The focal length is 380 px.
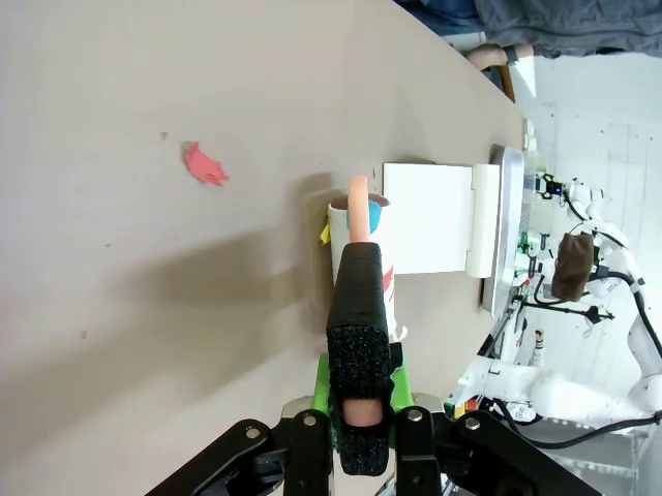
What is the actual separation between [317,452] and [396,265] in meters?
0.263

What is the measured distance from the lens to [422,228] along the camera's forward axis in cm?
33.5

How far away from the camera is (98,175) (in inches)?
5.26

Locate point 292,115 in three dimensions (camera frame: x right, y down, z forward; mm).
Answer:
(-24, -86, 222)

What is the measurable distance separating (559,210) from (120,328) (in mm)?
3218

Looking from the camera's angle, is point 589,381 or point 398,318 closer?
point 398,318

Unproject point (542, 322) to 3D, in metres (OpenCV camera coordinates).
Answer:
(2.140, 0.705, 3.359)

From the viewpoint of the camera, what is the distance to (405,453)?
88 mm

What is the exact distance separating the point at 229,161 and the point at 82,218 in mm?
84

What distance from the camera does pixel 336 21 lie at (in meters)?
0.241

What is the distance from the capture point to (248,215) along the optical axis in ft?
0.680

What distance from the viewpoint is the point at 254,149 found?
203 millimetres

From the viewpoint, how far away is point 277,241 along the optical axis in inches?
9.04

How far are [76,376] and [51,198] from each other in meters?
0.078

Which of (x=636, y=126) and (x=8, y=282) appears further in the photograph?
(x=636, y=126)

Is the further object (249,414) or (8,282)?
(249,414)

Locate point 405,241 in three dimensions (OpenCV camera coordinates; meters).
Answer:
(0.067, -0.011, 0.336)

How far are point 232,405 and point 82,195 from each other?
151 millimetres

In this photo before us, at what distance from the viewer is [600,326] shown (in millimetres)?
2967

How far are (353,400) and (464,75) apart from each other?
0.518 meters

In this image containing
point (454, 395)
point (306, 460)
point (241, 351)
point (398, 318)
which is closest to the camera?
point (306, 460)

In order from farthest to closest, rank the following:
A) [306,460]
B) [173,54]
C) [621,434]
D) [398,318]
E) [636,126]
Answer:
[621,434] > [636,126] > [398,318] > [173,54] > [306,460]

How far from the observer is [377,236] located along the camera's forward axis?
0.236 metres
